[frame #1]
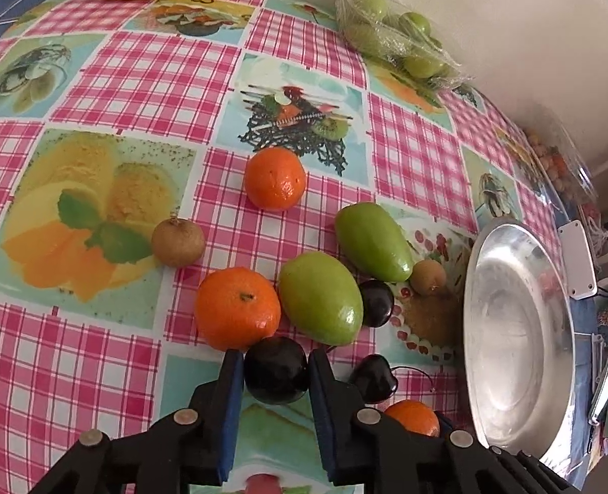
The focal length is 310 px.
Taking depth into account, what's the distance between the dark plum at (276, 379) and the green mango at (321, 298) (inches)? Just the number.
1.9
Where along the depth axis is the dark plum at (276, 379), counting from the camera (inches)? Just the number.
4.3
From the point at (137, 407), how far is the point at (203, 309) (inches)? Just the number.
2.5
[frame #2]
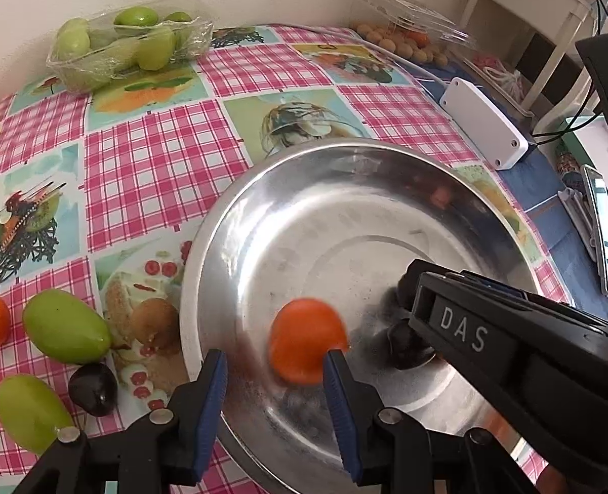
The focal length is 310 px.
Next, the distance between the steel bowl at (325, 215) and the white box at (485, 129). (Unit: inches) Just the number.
9.4
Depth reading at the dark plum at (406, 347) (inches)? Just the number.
5.9
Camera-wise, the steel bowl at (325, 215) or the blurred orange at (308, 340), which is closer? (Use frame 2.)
blurred orange
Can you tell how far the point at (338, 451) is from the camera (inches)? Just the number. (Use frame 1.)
2.6
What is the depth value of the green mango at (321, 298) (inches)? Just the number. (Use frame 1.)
5.7
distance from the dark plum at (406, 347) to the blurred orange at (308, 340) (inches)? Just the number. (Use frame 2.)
2.4
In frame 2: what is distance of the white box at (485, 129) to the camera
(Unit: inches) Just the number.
11.4
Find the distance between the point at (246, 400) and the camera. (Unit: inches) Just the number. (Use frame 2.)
5.1
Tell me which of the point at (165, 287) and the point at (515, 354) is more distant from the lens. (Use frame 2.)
point at (165, 287)
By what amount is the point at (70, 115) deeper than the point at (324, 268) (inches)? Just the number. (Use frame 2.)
1.3
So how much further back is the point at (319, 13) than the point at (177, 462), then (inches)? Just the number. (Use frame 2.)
13.0
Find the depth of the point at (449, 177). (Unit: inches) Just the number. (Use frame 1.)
11.0
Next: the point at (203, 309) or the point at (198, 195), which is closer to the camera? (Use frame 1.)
point at (203, 309)
